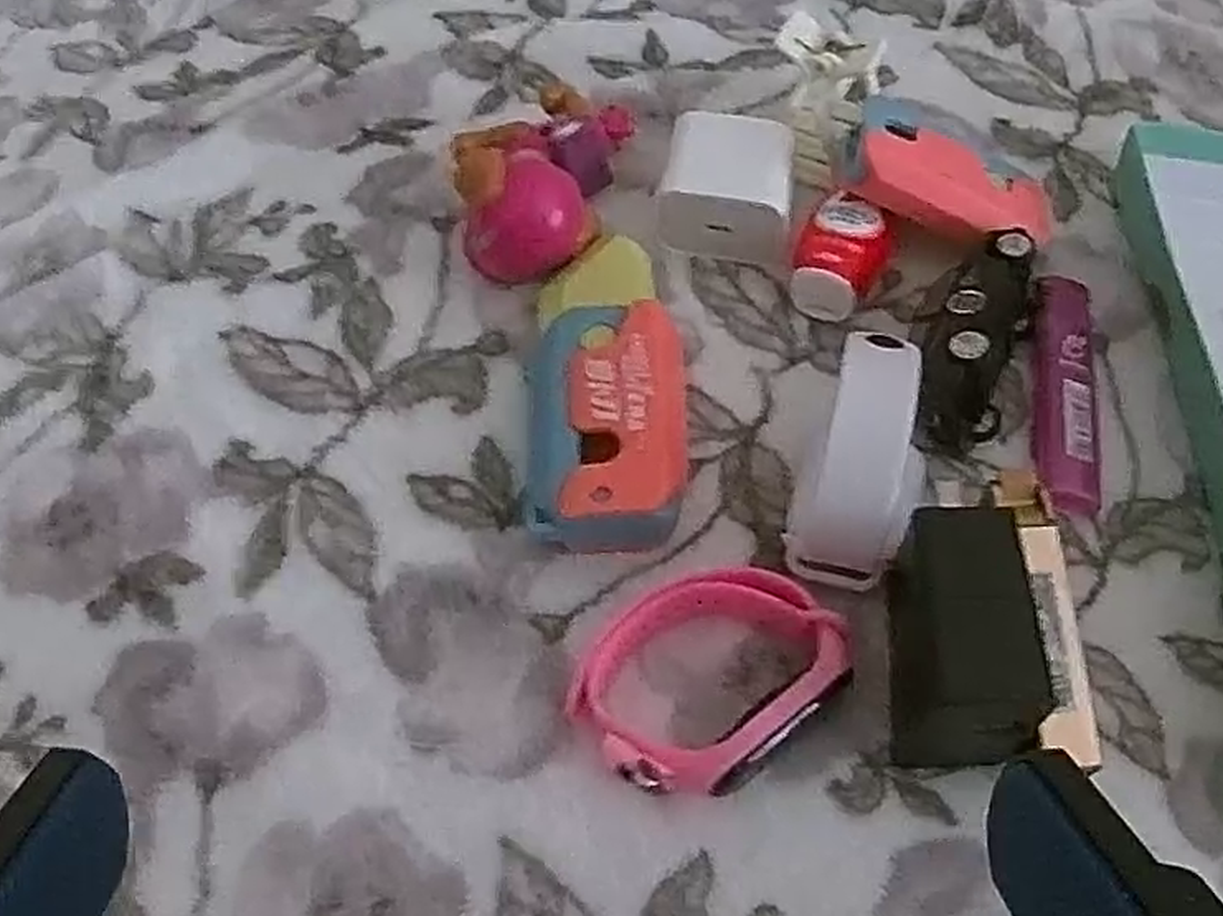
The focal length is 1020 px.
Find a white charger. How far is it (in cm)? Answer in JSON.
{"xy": [725, 180], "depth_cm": 30.0}
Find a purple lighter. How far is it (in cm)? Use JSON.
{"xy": [1067, 391], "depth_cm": 26.6}
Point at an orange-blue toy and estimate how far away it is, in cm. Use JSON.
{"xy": [604, 416], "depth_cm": 26.5}
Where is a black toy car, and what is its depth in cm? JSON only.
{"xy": [976, 342], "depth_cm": 25.2}
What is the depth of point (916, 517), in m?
0.22
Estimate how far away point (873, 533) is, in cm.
22.8
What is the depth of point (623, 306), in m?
0.29
